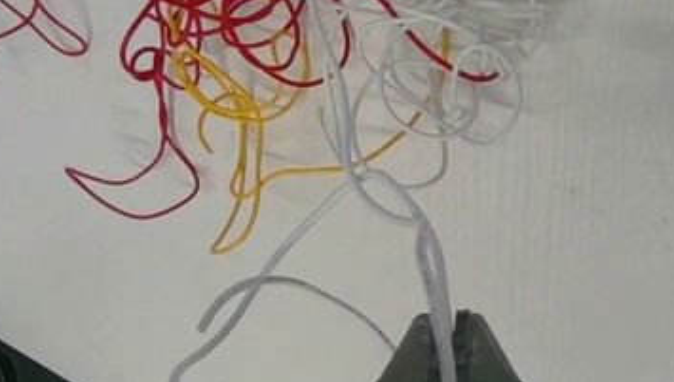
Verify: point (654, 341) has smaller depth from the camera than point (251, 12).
yes

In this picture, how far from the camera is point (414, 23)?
11.0 in

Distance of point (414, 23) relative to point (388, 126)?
1.6 in

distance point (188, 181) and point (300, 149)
3.2 in

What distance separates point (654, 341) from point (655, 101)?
3.2 in

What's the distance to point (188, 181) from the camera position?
15.7 in

